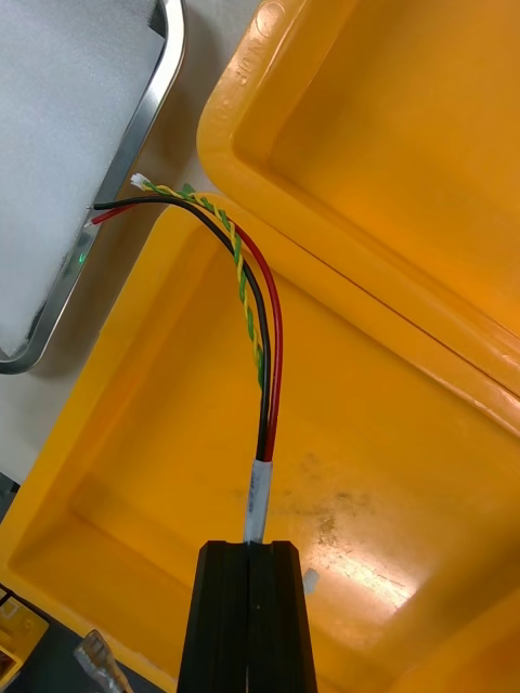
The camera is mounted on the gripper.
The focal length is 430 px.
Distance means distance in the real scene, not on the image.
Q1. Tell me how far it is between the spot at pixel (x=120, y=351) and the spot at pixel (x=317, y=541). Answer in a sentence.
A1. It's about 204 millimeters.

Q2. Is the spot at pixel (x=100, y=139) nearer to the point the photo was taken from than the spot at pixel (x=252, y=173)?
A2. No

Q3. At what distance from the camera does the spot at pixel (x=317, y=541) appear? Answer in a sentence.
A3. The depth is 312 millimeters.

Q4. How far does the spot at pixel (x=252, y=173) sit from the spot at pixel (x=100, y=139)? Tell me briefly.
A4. About 122 millimeters apart.

